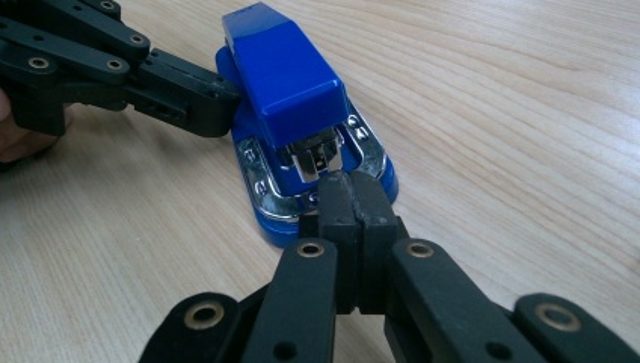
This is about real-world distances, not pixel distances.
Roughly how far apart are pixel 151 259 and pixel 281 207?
0.068 metres

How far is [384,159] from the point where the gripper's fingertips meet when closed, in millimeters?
23

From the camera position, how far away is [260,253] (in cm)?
12.8

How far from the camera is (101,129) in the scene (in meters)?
0.187

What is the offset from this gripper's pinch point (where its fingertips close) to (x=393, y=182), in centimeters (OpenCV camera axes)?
(2.0, -0.6, 1.4)

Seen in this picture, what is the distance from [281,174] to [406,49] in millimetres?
108

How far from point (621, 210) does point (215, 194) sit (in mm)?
155

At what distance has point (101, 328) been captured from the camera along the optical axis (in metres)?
0.121

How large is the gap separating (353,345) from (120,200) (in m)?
0.125

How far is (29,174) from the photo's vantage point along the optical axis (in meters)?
0.176

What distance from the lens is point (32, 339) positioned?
0.124m

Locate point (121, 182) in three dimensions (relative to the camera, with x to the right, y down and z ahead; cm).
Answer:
(-9.8, 0.1, 16.1)

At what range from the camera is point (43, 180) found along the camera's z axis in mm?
172

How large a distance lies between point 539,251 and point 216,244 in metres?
0.118

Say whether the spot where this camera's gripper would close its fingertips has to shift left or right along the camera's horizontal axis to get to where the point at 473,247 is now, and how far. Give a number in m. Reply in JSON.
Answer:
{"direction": "right", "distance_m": 0.045}

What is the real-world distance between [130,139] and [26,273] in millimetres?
76

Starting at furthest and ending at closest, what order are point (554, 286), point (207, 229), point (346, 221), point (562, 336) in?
point (207, 229) → point (554, 286) → point (346, 221) → point (562, 336)

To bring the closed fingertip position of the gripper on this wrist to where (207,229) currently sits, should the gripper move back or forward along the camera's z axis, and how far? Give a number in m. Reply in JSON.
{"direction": "forward", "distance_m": 0.026}

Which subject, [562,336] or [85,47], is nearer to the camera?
[562,336]

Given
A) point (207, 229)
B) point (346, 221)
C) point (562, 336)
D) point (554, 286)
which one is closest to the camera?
point (562, 336)

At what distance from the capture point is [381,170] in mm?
116

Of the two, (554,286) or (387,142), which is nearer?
(554,286)

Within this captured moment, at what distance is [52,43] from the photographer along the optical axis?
114mm

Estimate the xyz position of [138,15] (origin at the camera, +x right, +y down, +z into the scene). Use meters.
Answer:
(-0.144, -0.131, 0.258)

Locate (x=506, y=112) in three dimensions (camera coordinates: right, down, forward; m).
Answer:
(0.083, -0.030, 0.145)

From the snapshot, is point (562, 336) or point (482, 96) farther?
point (482, 96)

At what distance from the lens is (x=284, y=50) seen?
0.094 metres
